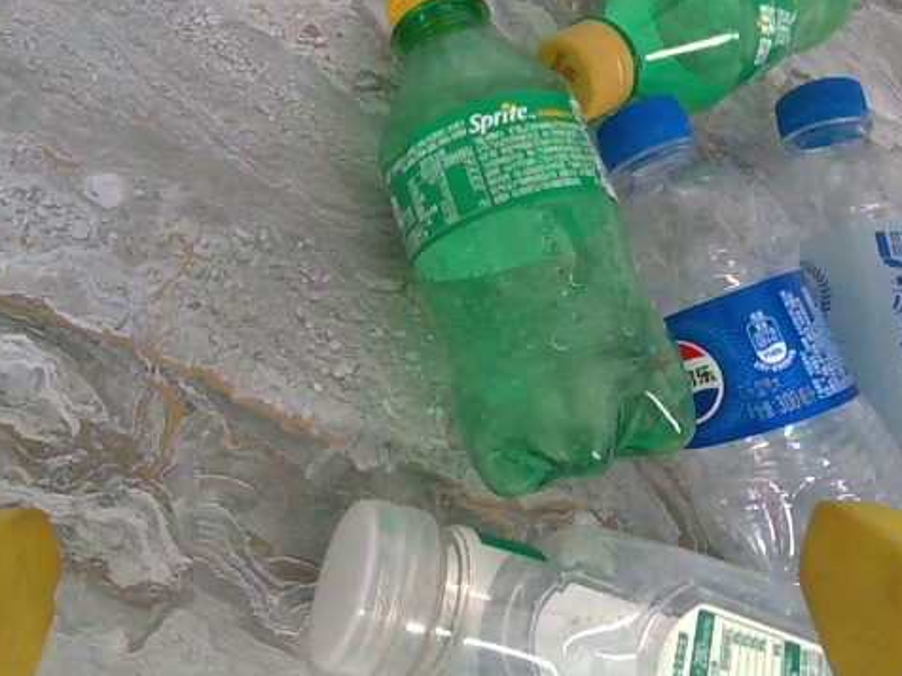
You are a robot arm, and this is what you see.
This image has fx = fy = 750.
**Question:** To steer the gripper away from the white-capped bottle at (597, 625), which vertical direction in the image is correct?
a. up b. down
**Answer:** a.

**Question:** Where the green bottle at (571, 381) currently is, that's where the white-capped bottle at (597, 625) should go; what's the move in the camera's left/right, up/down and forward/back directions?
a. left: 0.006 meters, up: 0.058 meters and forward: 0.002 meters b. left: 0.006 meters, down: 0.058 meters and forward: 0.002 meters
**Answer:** a.

